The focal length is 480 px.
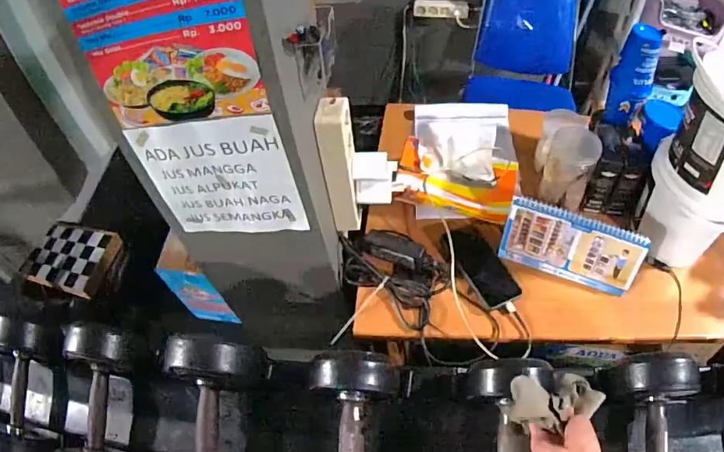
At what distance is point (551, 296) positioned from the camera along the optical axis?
0.768 m

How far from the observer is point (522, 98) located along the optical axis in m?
1.735

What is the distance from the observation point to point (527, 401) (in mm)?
486

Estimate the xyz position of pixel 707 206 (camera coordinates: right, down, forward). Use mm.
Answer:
(542, -48, 620)

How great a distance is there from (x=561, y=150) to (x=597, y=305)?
0.288 meters

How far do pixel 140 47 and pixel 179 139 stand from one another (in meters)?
0.140

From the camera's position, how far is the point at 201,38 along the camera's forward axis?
1.451 feet

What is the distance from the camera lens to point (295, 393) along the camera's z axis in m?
0.673

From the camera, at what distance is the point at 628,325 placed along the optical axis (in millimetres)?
718

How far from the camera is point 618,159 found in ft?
2.493

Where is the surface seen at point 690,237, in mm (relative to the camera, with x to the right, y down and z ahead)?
(571, 7, 698)

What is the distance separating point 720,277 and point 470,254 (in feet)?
1.752

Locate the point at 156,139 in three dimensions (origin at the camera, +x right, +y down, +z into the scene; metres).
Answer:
(-0.265, -0.113, 0.566)

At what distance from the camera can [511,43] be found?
1.634 m

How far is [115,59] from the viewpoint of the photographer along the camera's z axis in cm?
46.2
